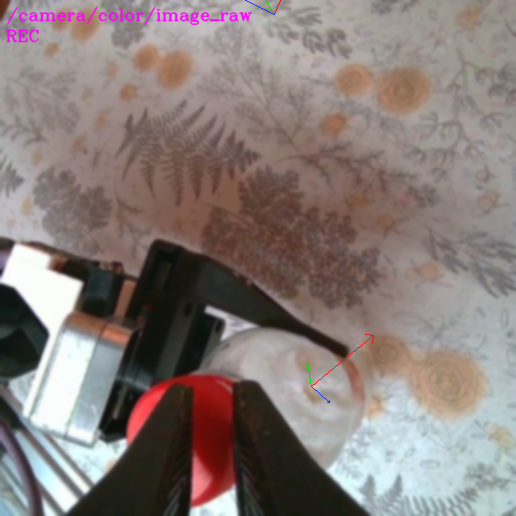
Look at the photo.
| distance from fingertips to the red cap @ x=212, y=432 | 0.5 inches. |
